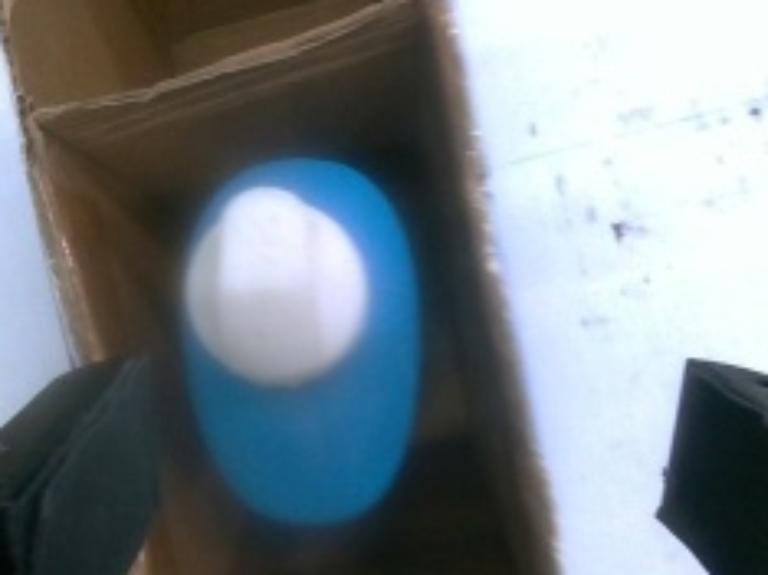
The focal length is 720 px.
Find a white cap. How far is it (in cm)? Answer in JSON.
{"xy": [277, 267], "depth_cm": 12.1}
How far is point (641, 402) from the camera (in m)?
0.308
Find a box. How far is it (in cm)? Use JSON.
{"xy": [188, 80], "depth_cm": 16.1}
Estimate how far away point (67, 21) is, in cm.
19.9
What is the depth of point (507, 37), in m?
0.315
